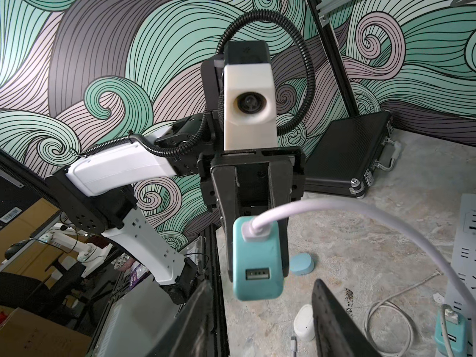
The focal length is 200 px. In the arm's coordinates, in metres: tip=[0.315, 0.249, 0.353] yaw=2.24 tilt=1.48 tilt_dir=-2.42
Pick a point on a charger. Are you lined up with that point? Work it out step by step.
Charger: at (256, 262)
Where the gripper would land if lowered vertically: (261, 294)
Gap right in the picture ~ 0.002 m
Gap up in the picture ~ 0.010 m
Picture right, in the arm's axes = (cos(yaw), sin(yaw)) = (cos(2.24), sin(2.24)) = (-0.620, 0.784)
Picture up, in the arm's axes = (-sin(yaw), cos(yaw)) = (-0.784, -0.620)
Move = gap right * picture right + gap up * picture up = 0.002 * (-0.620, 0.784) + 0.010 * (-0.784, -0.620) = (-0.009, -0.005) m
New position = tip + move = (0.315, 0.249) + (-0.009, -0.005) = (0.306, 0.244) m
Length of the move = sqrt((-0.009)**2 + (-0.005)**2) = 0.010 m
Lined up (within 0.02 m)? 0.010 < 0.02, so yes
